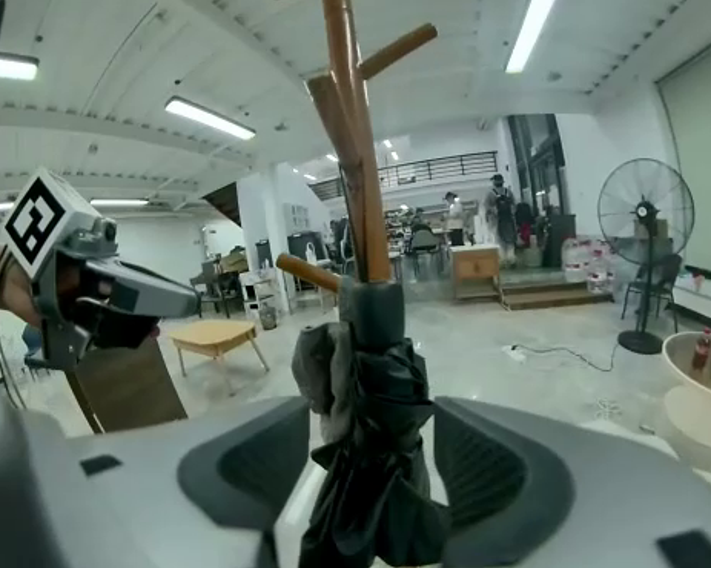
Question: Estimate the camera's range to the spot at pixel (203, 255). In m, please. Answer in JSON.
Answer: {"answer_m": 5.87}

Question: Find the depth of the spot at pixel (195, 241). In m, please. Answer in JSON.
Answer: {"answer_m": 5.67}

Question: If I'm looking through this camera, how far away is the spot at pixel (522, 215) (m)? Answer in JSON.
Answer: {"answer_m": 5.54}

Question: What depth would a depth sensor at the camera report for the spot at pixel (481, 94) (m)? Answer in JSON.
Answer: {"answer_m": 2.38}

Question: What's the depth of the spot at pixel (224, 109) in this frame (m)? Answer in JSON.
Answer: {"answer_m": 2.26}

